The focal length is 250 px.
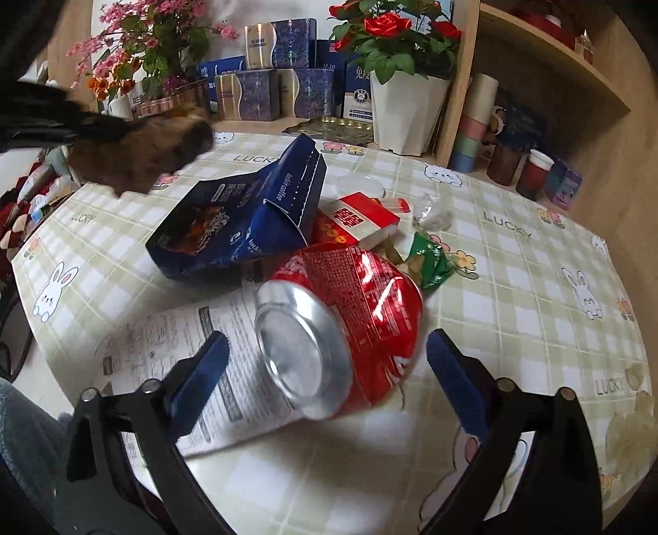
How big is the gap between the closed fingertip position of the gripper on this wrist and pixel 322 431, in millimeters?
70

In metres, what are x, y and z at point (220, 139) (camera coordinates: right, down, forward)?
(-0.240, -0.273, 0.471)

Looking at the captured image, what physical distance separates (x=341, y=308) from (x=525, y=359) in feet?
0.61

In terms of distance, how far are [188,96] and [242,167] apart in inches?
20.43

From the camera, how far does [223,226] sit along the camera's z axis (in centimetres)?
20.1

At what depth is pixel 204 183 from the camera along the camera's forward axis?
252 millimetres

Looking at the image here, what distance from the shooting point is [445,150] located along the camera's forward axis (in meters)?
0.43

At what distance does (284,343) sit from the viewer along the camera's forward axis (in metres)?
0.10

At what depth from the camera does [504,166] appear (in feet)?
1.48

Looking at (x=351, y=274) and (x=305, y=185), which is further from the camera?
(x=305, y=185)

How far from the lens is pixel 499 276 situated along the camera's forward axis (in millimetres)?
235

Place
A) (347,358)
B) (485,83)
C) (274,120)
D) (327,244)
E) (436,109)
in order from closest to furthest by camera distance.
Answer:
1. (347,358)
2. (327,244)
3. (485,83)
4. (436,109)
5. (274,120)

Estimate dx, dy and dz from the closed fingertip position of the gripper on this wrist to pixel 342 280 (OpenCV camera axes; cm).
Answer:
(0.6, -2.7, 1.7)

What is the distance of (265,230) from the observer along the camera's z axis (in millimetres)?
141

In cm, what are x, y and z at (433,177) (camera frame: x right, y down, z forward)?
(17.4, -14.4, 38.2)

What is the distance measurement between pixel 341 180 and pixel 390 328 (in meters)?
0.25

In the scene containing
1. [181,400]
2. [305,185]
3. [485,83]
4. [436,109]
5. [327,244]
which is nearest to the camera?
[181,400]

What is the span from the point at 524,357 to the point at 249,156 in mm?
475

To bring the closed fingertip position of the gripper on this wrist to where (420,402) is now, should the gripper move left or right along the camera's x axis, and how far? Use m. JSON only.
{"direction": "right", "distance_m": 0.062}

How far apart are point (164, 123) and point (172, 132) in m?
0.01

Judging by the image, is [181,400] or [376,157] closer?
[181,400]

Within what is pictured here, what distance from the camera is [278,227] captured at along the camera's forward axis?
143 mm

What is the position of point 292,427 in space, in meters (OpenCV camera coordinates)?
(-0.023, 0.104, 0.135)

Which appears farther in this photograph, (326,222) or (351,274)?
(326,222)

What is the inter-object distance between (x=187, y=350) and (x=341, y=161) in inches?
13.89

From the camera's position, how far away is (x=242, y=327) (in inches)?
5.67

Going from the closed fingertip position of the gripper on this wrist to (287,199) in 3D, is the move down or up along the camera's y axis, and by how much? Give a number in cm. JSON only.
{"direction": "up", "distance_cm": 7.6}
